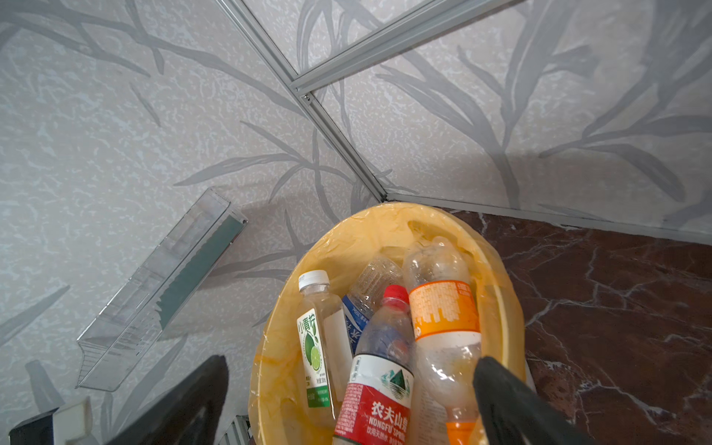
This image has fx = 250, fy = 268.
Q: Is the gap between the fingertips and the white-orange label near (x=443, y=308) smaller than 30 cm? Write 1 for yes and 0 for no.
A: 1
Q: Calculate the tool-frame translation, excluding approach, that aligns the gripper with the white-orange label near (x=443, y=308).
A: 8.2 cm to the right, 6.4 cm down
